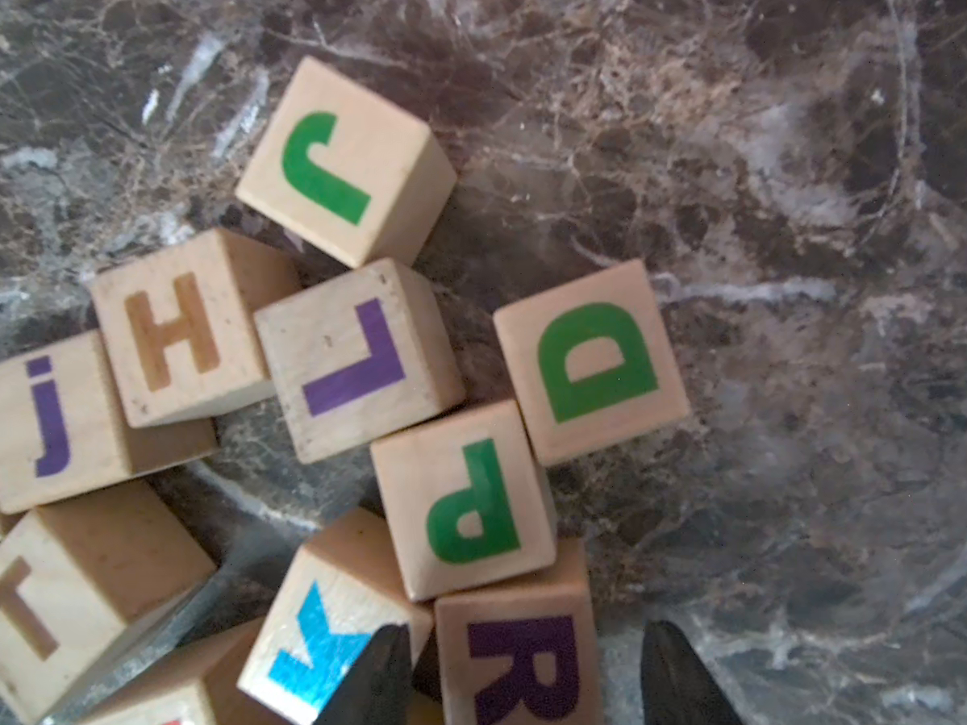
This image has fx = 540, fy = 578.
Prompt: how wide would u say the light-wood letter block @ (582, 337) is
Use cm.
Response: 2.9

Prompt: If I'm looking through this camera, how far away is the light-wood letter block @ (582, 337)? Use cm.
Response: 10.1

